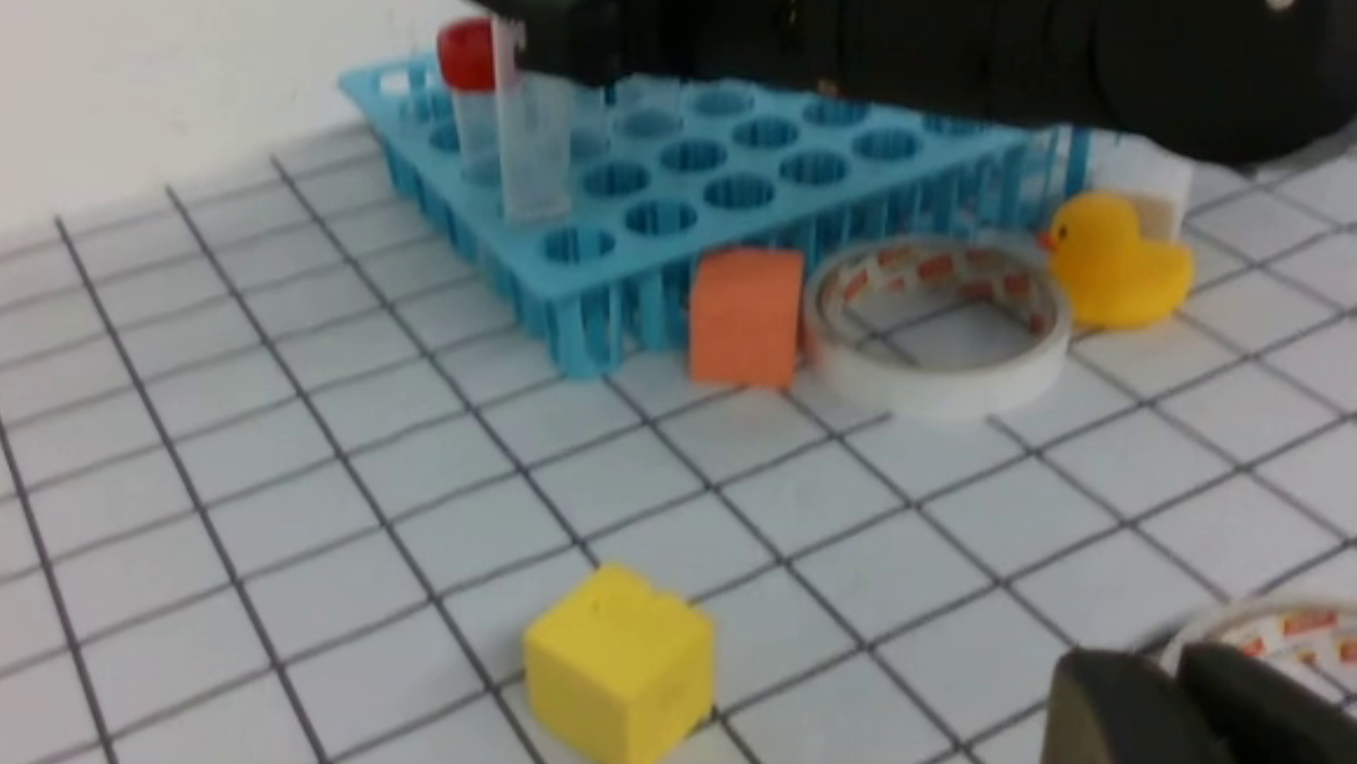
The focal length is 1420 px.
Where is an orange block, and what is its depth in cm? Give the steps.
Location: (746, 288)
Edges: (739, 385), (749, 247)
Apparent span = sqrt((749 - 739)^2 + (385 - 247)^2) = 138 px
Physical span ≈ 4.8 cm
Depth = focal length * physical span / apparent span = 1420 * 4.8 / 138 = 49.4 cm
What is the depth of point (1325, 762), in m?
0.093
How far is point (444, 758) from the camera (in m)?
0.368
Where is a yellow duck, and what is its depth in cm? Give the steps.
Location: (1126, 281)
Edges: (1084, 192), (1152, 323)
Apparent span = sqrt((1152 - 1084)^2 + (323 - 192)^2) = 148 px
Physical span ≈ 5.3 cm
Depth = focal length * physical span / apparent span = 1420 * 5.3 / 148 = 50.9 cm
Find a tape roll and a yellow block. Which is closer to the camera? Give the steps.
Tape roll: pixel (860, 272), depth ≈ 53.5 cm
Yellow block: pixel (622, 650), depth ≈ 34.8 cm
Depths: 34.8 < 53.5
Answer: yellow block
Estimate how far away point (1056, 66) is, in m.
0.349
